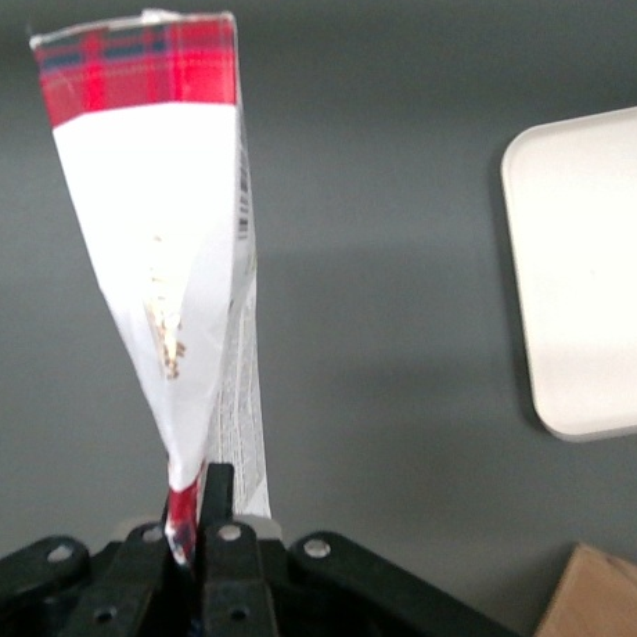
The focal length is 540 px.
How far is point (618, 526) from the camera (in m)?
0.478
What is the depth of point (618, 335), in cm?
46.2
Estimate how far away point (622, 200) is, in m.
0.452
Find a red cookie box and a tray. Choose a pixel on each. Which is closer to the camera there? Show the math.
Red cookie box: at (159, 225), depth ≈ 11.6 cm
Tray: at (608, 252), depth ≈ 45.6 cm
Compare the depths: 11.6 < 45.6
Closer: red cookie box
